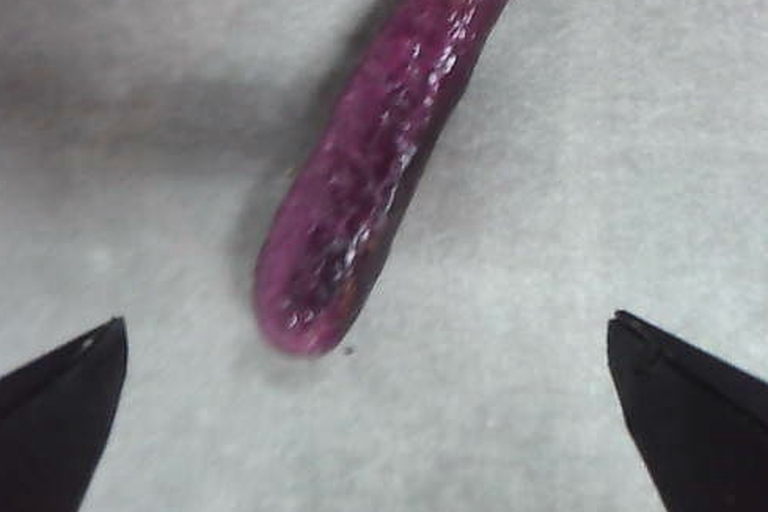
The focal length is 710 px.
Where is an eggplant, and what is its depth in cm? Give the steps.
Pixel: (321, 259)
Edges: (348, 81), (442, 125)
Size in the image = sqrt((442 - 348)^2 + (125 - 81)^2) = 104 px
Physical size ≈ 3.4 cm
Distance from the camera = focal length * physical size / size in the image = 710 * 3.4 / 104 = 23.2 cm
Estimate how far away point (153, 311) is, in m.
0.287
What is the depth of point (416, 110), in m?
0.223
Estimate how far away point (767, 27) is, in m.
0.227
